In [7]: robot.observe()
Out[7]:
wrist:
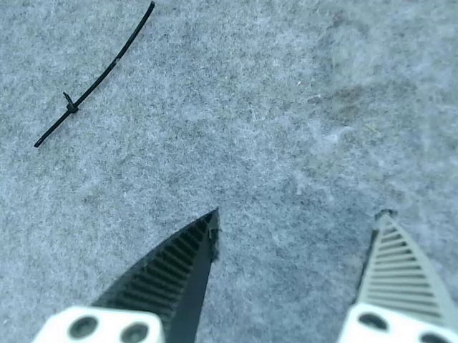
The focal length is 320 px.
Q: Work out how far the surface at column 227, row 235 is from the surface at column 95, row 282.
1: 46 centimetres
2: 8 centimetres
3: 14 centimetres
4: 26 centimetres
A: 2
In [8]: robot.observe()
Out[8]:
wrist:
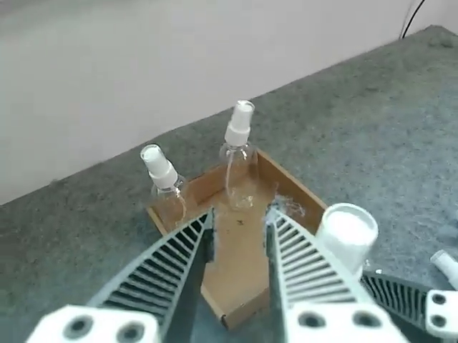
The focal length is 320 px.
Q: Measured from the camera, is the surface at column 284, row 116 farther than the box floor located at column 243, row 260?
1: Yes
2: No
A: 1
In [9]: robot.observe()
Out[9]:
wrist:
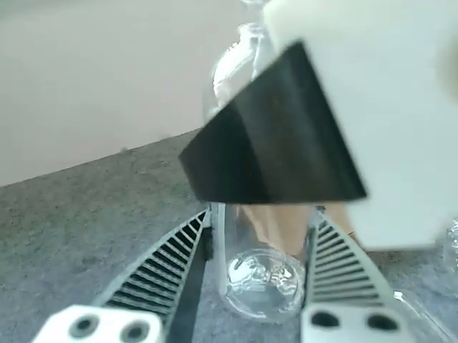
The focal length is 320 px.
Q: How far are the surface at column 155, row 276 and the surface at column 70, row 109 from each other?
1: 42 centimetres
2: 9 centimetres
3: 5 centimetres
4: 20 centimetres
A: 1
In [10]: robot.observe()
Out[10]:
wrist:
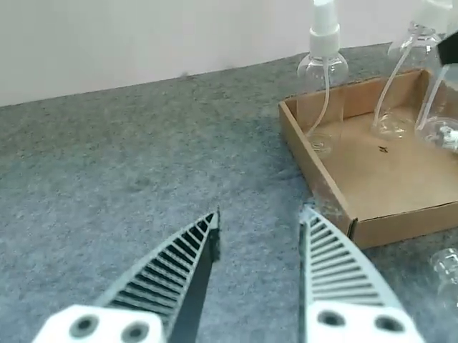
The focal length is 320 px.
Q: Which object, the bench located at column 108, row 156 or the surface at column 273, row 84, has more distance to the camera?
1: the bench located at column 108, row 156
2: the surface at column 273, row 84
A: 2
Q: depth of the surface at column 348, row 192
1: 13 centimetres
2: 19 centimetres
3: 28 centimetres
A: 3
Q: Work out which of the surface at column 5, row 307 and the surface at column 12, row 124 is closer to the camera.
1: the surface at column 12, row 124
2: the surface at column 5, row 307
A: 2
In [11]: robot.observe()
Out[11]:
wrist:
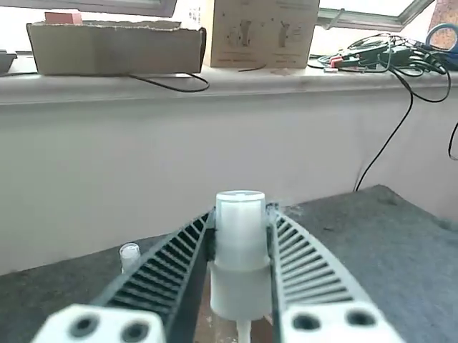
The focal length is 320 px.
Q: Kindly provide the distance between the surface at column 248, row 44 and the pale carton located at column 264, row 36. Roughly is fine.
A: 3 centimetres
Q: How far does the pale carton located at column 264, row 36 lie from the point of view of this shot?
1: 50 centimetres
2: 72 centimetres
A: 1
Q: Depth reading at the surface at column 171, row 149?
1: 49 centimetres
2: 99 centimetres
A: 1
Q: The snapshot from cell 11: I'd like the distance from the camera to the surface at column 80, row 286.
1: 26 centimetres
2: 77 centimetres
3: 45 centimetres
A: 3
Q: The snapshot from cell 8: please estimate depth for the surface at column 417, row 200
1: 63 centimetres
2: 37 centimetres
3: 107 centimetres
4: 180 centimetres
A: 2
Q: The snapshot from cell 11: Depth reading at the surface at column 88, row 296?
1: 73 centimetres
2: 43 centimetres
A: 2
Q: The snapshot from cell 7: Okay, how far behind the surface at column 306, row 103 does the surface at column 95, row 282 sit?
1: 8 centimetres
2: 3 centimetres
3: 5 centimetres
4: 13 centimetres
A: 2
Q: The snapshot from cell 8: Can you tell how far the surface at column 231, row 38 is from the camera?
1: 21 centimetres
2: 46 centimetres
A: 2
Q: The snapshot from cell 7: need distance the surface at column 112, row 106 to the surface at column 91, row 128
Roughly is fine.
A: 2 centimetres
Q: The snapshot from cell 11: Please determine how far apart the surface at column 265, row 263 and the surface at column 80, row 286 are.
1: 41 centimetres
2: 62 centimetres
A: 1
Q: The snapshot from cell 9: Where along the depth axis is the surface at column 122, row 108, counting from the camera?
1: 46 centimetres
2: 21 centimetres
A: 1
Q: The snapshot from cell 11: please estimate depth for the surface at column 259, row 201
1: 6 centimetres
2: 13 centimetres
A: 2
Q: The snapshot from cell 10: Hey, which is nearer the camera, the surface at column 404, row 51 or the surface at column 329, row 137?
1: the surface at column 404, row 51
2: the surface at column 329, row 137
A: 1
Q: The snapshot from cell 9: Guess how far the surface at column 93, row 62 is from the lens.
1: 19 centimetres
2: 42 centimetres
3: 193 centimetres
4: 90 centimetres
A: 2
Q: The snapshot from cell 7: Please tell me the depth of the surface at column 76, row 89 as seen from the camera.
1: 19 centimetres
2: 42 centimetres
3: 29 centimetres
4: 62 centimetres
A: 1
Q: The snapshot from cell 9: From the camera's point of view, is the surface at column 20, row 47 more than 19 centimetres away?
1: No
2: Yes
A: 2
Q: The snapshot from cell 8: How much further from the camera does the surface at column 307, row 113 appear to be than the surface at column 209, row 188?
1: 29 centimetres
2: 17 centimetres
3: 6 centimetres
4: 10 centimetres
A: 4
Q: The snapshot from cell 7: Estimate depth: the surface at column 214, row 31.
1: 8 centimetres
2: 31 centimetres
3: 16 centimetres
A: 3
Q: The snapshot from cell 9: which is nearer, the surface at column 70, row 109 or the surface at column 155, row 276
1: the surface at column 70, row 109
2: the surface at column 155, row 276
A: 2
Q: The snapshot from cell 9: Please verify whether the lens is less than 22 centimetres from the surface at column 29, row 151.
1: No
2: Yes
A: 1
